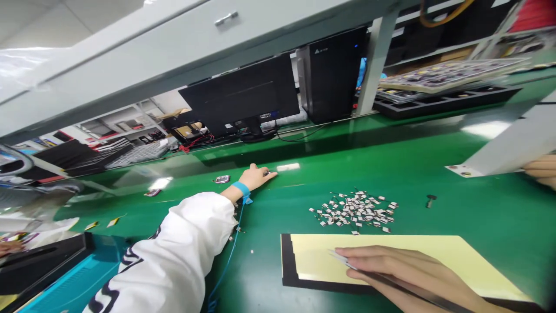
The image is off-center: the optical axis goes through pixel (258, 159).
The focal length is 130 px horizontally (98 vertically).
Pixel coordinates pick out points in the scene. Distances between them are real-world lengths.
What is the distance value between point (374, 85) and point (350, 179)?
0.476 meters

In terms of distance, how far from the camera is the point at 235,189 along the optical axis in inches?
12.50

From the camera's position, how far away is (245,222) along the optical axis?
0.307m

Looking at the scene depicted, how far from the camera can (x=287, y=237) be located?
260mm

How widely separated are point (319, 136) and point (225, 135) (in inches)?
18.57

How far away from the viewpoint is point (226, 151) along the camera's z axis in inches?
32.74

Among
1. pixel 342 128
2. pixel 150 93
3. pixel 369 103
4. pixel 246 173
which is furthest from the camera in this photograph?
pixel 342 128

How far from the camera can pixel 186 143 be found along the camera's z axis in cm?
80.1

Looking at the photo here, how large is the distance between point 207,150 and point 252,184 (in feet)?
1.816

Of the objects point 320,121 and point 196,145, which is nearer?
point 320,121

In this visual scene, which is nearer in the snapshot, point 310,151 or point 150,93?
point 150,93

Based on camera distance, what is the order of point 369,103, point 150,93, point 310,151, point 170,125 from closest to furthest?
point 150,93
point 369,103
point 170,125
point 310,151

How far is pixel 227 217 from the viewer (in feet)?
0.815

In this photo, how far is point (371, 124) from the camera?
22.77 inches

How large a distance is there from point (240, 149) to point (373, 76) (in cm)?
67.8

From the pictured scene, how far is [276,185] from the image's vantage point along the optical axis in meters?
0.382

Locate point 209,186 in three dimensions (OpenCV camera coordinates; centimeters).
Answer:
(-29.4, 21.7, 80.6)

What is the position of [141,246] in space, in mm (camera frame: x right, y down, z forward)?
(-178, 175, 204)

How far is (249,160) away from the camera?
896mm

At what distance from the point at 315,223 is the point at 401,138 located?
0.727 metres

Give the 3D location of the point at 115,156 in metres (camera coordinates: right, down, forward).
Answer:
(-1.039, -0.029, 0.976)

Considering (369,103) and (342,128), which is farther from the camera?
(342,128)

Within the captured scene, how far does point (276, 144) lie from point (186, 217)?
623mm
